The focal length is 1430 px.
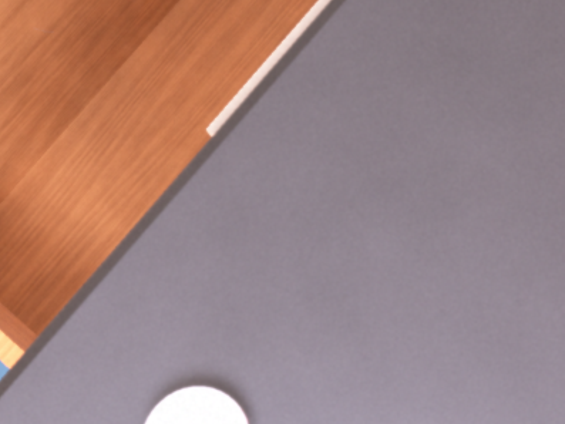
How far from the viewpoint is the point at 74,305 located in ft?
1.073

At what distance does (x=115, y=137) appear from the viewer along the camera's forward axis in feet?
2.184

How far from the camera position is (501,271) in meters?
0.289

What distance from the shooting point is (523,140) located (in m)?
0.297

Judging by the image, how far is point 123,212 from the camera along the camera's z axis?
0.652 meters

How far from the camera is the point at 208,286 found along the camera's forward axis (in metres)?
0.302

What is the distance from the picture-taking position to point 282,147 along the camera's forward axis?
0.309m

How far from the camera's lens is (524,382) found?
28.0 centimetres
